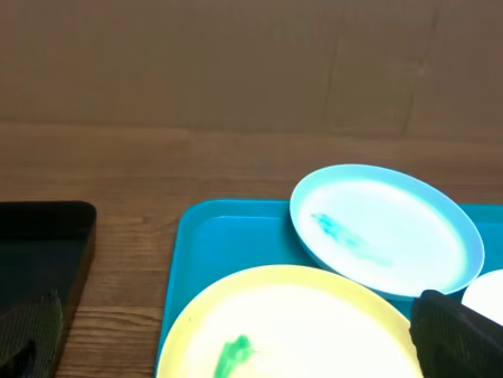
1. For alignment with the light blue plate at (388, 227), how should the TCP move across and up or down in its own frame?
16.0 cm right, 14.5 cm down.
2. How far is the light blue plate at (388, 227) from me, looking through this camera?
Approx. 38.5 cm.
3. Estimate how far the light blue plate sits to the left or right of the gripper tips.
16.0 cm right.
